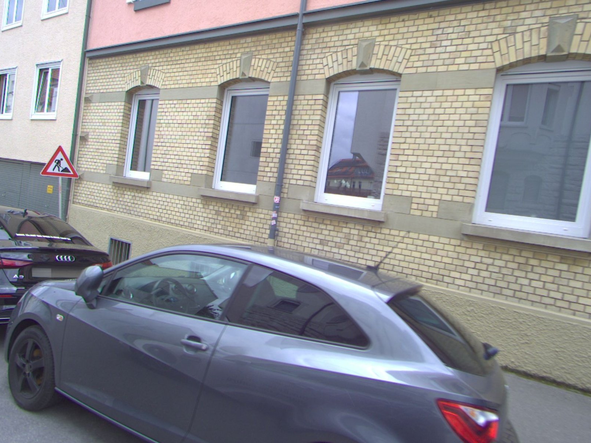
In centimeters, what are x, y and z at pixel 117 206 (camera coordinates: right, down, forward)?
(-409, -32, 833)

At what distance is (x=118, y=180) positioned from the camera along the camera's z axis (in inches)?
321

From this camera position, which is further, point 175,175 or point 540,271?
point 175,175

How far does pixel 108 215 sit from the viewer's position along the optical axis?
27.4 ft

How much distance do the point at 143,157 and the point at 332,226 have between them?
23.3 feet

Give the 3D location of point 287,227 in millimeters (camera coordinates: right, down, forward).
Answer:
(-127, 93, 6021)

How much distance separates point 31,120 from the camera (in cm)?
1045

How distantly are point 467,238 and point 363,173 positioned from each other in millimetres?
6534

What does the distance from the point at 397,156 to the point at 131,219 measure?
580cm

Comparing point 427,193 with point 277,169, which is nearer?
point 427,193

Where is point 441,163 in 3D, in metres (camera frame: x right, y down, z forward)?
(1.93, -0.74, 4.88)

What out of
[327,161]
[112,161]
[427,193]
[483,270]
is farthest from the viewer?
[112,161]

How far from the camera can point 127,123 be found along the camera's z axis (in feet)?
27.9

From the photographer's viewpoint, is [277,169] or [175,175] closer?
[277,169]

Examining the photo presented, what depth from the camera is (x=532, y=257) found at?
4.34 m

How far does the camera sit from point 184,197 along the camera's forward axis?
7234mm

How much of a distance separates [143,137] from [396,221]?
8.06 metres

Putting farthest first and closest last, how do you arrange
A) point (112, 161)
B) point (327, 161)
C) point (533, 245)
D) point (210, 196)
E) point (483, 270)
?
point (112, 161)
point (210, 196)
point (327, 161)
point (483, 270)
point (533, 245)

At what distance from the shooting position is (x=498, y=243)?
176 inches

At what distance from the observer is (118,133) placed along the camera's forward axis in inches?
331

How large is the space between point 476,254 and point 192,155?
5.27 m

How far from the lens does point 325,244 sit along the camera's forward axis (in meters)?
5.65

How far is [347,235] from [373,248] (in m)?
0.43
